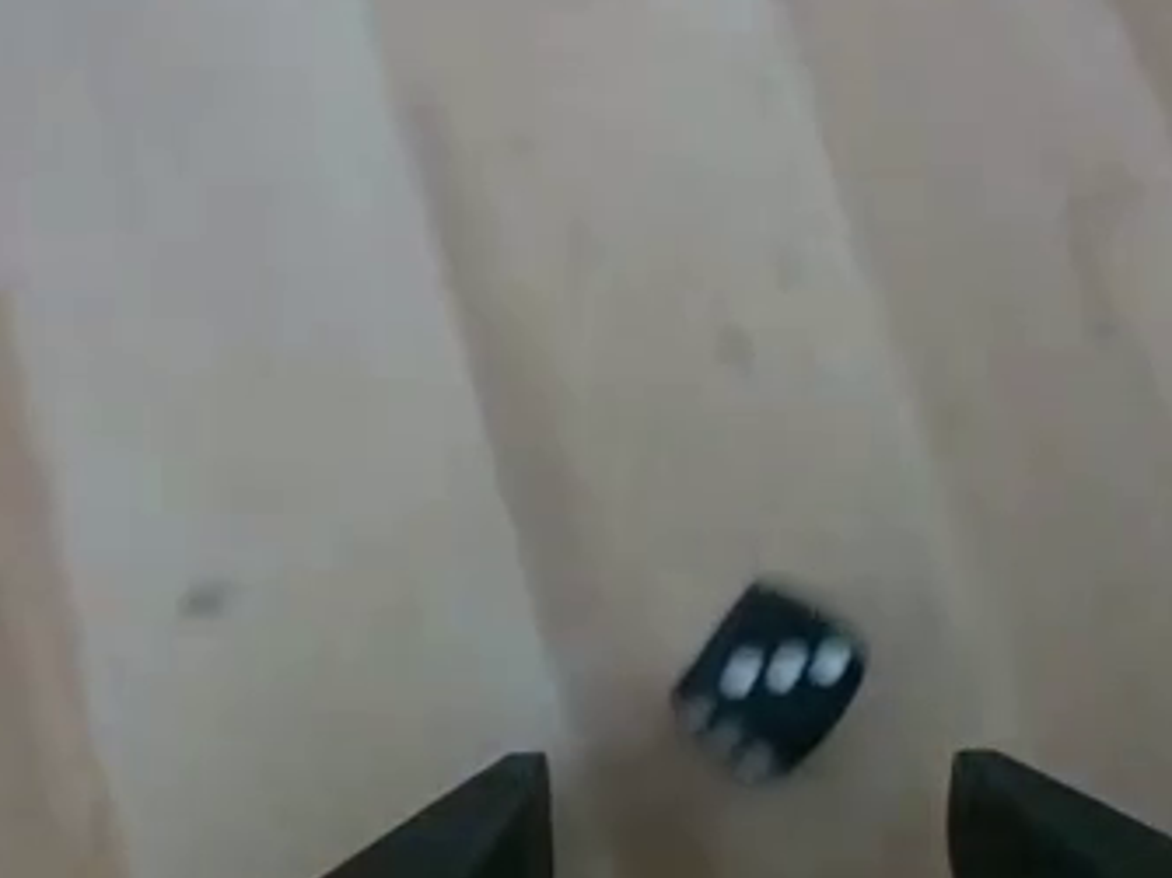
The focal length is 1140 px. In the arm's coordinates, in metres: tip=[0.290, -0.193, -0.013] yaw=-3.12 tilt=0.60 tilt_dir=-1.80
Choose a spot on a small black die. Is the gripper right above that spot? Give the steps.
Small black die: at (774, 683)
Spot straight below the gripper: (757, 793)
Offset right in the picture ≈ 0.000 m
Offset up in the picture ≈ 0.010 m
Picture right, in the arm's axes = (cos(yaw), sin(yaw)) = (cos(-3.12), sin(-3.12)) = (-1.000, -0.022)
Picture up, in the arm's axes = (-sin(yaw), cos(yaw)) = (0.022, -1.000)
Move = offset right · picture right + offset up · picture up = 0.000 · (-1.000, -0.022) + 0.010 · (0.022, -1.000) = (0.000, -0.010) m
Goal = tip + move = (0.290, -0.193) + (0.000, -0.010) = (0.290, -0.203) m
Length of the move = √(0.000² + (-0.010)²) = 0.010 m
Lined up (within 0.02 m)? 0.010 < 0.02, so yes
